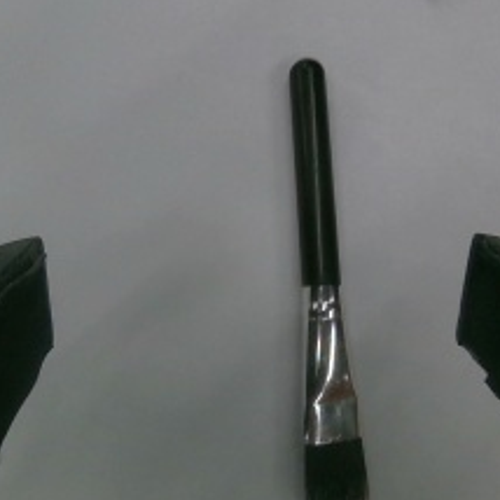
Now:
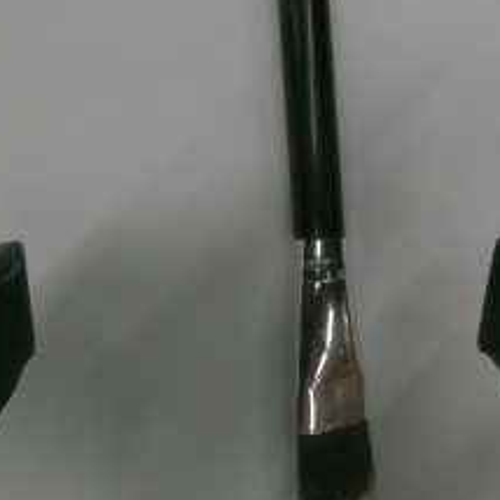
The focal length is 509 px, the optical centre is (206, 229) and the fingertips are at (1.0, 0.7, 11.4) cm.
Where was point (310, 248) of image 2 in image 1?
[314, 293]
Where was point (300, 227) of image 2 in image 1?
[306, 276]
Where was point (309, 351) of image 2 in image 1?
[314, 374]
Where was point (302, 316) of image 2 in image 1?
[308, 347]
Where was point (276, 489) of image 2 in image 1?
[286, 497]
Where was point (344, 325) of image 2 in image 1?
[342, 355]
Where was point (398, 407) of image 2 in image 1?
[387, 431]
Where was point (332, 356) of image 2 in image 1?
[333, 378]
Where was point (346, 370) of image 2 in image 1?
[344, 392]
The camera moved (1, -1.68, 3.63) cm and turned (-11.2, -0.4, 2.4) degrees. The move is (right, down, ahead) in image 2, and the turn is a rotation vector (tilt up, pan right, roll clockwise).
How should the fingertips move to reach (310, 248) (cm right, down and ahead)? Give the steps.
In image 1: (314, 293)
Lens distortion: small
Corrected for the turn = (314, 293) rotated by (11.2, 0.4, -2.4) degrees = (318, 189)
Shift in y = 189 - 248 = -59 px
Pixels from centre = 189 - 229 = -40 px
Depth = (focal length · move down - pixels from centre · move ahead) / shift = (509 · (-1.68) - (-40) · 3.63) / (-59) = (-855.12 - (-145.2)) / (-59) = -709.92 / (-59) = 12.0 cm
Right of the camera = (x - centre x) · depth / focal length = (310 - 206) · 12.0 / 509 = 2.5 cm
Down from the camera = (y - centre y) · depth / focal length = (248 - 229) · 12.0 / 509 = 0.4 cm
Offset = (right, down, depth) - fingertips = (2.5, 0.4, 12.0) - (1.0, 0.7, 11.4) = (1.5, -0.3, 0.6) cm
Would closing now pinch that exact spot? maybe
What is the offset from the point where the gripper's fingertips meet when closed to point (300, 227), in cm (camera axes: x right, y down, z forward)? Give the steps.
In image 1: (306, 276)
Lens distortion: small
Corrected for the turn = (306, 276) rotated by (11.2, 0.4, -2.4) degrees = (310, 172)
Shift in y = 172 - 227 = -55 px
Pixels from centre = 172 - 229 = -57 px
Depth = (focal length · move down - pixels from centre · move ahead) / shift = (509 · (-1.68) - (-57) · 3.63) / (-55) = (-855.12 - (-206.91)) / (-55) = -648.21 / (-55) = 11.8 cm
Right of the camera = (x - centre x) · depth / focal length = (300 - 206) · 11.8 / 509 = 2.2 cm
Down from the camera = (y - centre y) · depth / focal length = (227 - 229) · 11.8 / 509 = 0.0 cm
Offset = (right, down, depth) - fingertips = (2.2, 0.0, 11.8) - (1.0, 0.7, 11.4) = (1.2, -0.7, 0.4) cm
Would closing now pinch that exact spot? maybe
